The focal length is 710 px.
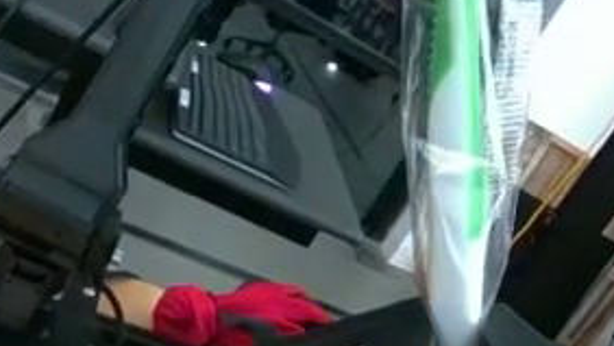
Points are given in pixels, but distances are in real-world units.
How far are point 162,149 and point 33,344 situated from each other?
418mm

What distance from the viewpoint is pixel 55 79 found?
0.86 m

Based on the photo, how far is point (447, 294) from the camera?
103 millimetres

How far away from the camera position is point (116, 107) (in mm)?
516

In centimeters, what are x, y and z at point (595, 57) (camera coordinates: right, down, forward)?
(144.9, -58.0, 343.2)

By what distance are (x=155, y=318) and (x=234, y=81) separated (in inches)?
27.64

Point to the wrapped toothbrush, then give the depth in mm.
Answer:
(456, 279), 103 mm

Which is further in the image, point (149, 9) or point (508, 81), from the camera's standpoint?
point (149, 9)

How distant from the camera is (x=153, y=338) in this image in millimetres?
628

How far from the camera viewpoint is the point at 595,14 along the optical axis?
11.082ft

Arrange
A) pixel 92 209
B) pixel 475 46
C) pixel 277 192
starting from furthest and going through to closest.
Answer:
1. pixel 277 192
2. pixel 92 209
3. pixel 475 46

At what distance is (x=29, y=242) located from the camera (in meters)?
0.50

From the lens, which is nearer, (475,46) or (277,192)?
(475,46)

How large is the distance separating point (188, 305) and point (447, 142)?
574mm

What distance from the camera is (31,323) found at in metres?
0.55

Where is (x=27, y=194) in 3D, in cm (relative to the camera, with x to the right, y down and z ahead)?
(-18.3, 1.5, 48.6)

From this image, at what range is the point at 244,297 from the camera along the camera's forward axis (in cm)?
70.9

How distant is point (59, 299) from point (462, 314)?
0.55 m
